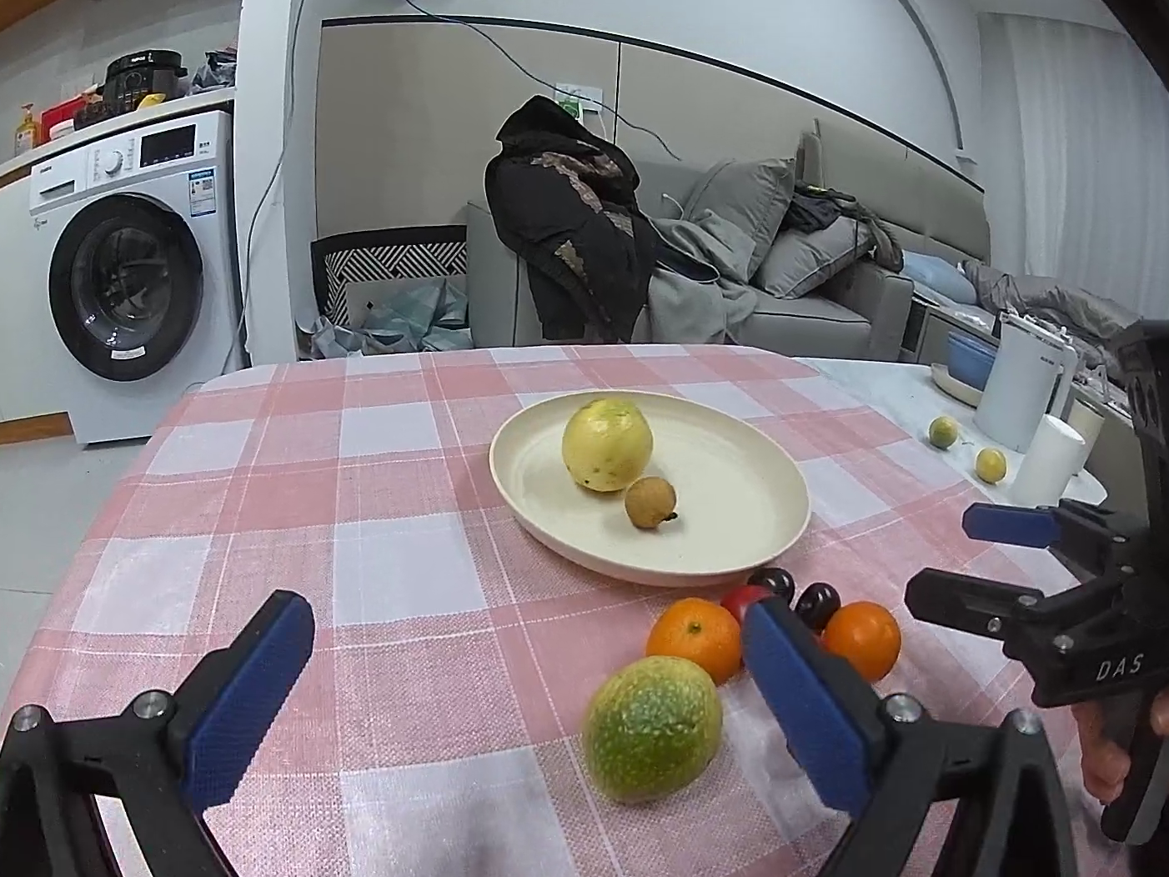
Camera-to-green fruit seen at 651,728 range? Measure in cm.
~14.0 centimetres
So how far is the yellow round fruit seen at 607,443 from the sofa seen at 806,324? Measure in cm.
~124.8 centimetres
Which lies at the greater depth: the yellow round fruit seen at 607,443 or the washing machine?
The washing machine
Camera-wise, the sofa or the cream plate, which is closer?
The cream plate
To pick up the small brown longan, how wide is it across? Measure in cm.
~2.9 centimetres
